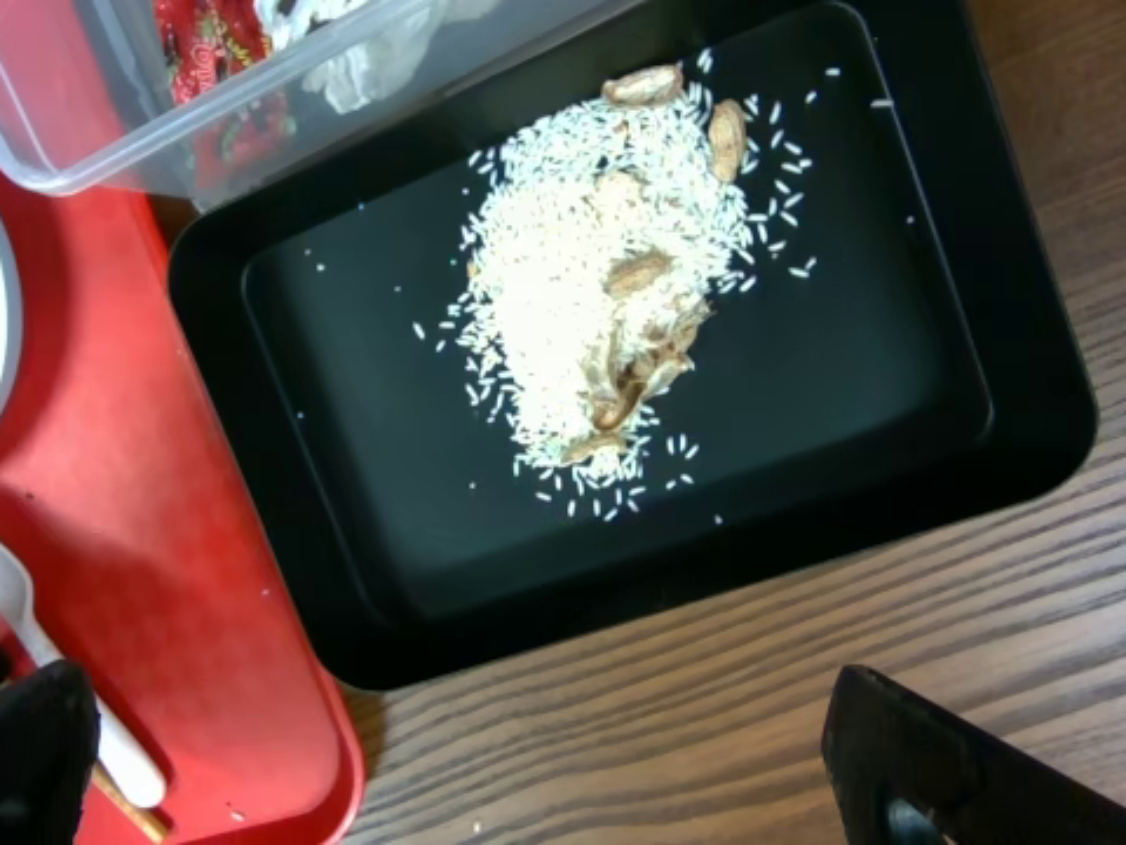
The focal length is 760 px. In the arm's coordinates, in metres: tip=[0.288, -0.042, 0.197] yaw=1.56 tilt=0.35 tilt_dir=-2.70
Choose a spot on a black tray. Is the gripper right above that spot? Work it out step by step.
Black tray: pixel (885, 407)
Where the gripper would land: (544, 451)
Gap right in the image ≈ 0.122 m
Gap up in the image ≈ 0.019 m
Image right, in the arm's axes = (cos(yaw), sin(yaw)) = (cos(1.56), sin(1.56)) = (0.011, 1.000)
Image up, in the arm's axes = (-sin(yaw), cos(yaw)) = (-1.000, 0.011)
Move = gap right * image right + gap up * image up = 0.122 * (0.011, 1.000) + 0.019 * (-1.000, 0.011) = (-0.018, 0.122) m
New position = tip + move = (0.288, -0.042) + (-0.018, 0.122) = (0.270, 0.080) m
Length of the move = sqrt((-0.018)^2 + 0.122^2) = 0.123 m
Lined up (within 0.02 m)? 0.123 >= 0.02, so no
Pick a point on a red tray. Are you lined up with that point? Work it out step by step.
Red tray: pixel (99, 480)
Where the gripper would land: (544, 451)
Gap right in the image ≈ -0.195 m
Gap up in the image ≈ -0.020 m
Image right, in the arm's axes = (cos(yaw), sin(yaw)) = (cos(1.56), sin(1.56)) = (0.011, 1.000)
Image up, in the arm's axes = (-sin(yaw), cos(yaw)) = (-1.000, 0.011)
Move = gap right * image right + gap up * image up = -0.195 * (0.011, 1.000) + (-0.020) * (-1.000, 0.011) = (0.018, -0.195) m
New position = tip + move = (0.288, -0.042) + (0.018, -0.195) = (0.306, -0.237) m
Length of the move = sqrt(0.018^2 + (-0.195)^2) = 0.196 m
Lined up (within 0.02 m)? 0.196 >= 0.02, so no
